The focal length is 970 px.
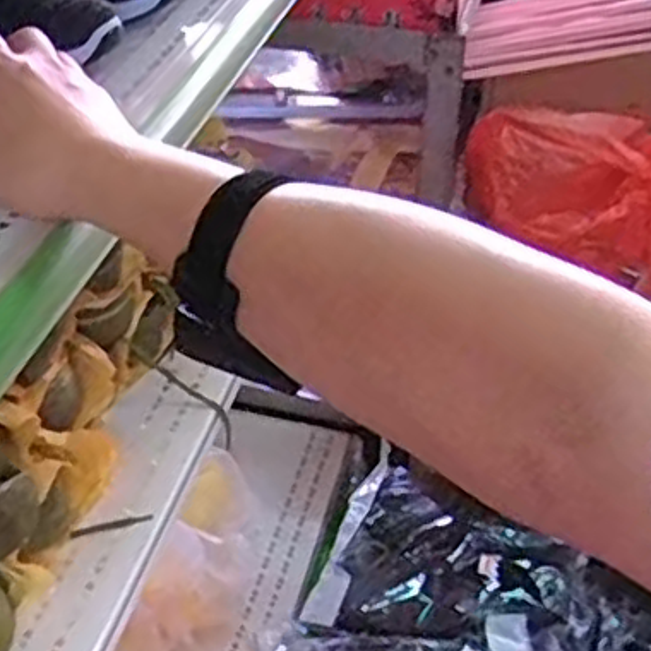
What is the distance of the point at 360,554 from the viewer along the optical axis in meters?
1.146

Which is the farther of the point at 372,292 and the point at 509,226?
the point at 509,226

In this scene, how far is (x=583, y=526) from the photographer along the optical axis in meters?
0.323

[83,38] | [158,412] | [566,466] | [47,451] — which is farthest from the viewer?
[158,412]

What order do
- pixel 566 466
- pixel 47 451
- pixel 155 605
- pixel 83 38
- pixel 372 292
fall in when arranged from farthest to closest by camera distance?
pixel 155 605
pixel 47 451
pixel 83 38
pixel 372 292
pixel 566 466

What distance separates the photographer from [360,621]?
109.7 cm

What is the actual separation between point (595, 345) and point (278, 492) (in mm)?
976

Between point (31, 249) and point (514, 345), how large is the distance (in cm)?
25.0

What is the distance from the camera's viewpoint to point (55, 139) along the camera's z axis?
1.504 ft

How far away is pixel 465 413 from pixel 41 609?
443mm

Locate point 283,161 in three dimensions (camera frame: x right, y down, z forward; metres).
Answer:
(-0.088, -0.340, 2.010)

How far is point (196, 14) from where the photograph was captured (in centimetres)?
73.2

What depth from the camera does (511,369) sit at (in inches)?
13.21

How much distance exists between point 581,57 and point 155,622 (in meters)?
0.907

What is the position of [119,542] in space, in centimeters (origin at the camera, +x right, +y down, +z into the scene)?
(-15.7, 16.4, 72.9)

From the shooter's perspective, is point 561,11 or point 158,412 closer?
point 158,412

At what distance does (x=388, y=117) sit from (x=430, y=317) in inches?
74.50

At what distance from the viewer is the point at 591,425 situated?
12.53 inches

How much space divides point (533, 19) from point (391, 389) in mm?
1072

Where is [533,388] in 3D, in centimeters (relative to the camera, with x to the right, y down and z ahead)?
(6.9, 2.1, 33.0)

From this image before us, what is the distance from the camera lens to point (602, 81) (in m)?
1.351

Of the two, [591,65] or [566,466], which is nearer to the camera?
[566,466]

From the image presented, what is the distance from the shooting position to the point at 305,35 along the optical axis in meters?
1.054
